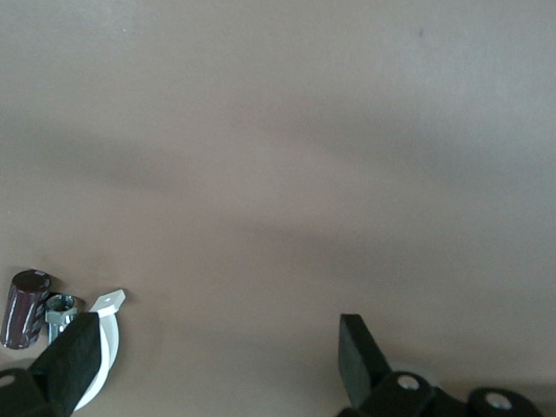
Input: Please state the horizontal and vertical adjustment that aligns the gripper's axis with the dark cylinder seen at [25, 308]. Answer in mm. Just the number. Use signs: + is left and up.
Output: (166, -53)
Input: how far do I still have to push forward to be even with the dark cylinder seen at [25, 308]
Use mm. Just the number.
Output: 155
